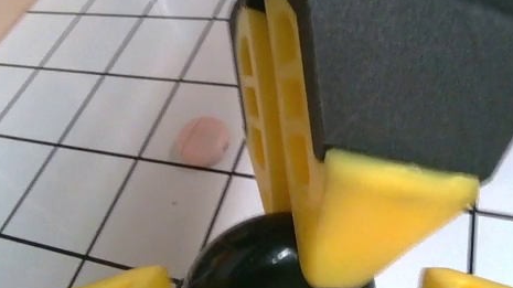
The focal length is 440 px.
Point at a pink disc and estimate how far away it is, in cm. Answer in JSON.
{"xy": [203, 139], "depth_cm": 39.1}
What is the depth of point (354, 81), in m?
0.073
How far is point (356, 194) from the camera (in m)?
0.078
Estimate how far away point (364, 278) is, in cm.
9.6
